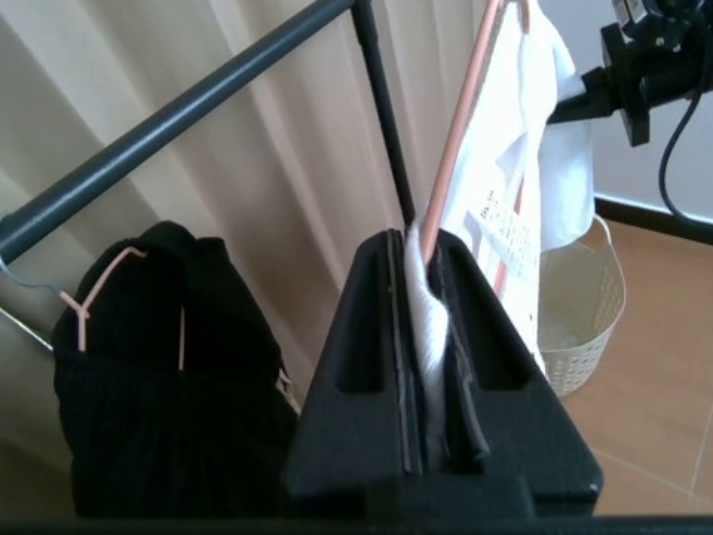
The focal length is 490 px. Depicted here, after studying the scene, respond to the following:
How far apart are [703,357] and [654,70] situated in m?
1.239

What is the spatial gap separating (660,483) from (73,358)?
1.290 meters

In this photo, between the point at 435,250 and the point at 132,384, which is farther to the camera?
the point at 132,384

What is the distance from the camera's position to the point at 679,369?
126.6 centimetres

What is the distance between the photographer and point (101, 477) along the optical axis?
31.0cm

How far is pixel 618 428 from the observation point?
121.1cm

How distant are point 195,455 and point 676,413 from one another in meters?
1.283

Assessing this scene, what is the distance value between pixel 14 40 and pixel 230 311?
0.302 metres

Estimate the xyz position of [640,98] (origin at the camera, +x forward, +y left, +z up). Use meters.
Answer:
(0.358, -0.219, 0.130)

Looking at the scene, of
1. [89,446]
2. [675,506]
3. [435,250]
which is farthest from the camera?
[675,506]

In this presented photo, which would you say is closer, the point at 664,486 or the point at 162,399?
the point at 162,399

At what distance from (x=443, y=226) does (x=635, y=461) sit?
4.348 ft

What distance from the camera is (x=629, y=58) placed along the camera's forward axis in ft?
1.155

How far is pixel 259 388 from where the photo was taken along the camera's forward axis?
449 mm

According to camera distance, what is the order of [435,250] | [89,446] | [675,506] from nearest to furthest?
[435,250] < [89,446] < [675,506]

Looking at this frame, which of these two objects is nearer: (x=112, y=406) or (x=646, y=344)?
(x=112, y=406)

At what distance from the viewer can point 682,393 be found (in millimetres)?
1227

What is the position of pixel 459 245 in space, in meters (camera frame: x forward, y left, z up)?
(0.115, -0.025, 0.005)

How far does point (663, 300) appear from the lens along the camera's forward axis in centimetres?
141.0

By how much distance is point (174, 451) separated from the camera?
0.359 meters

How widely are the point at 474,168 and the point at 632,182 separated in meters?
1.599

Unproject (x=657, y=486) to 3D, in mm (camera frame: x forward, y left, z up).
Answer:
(1105, -720, -525)

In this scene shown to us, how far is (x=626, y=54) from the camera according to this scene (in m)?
0.353
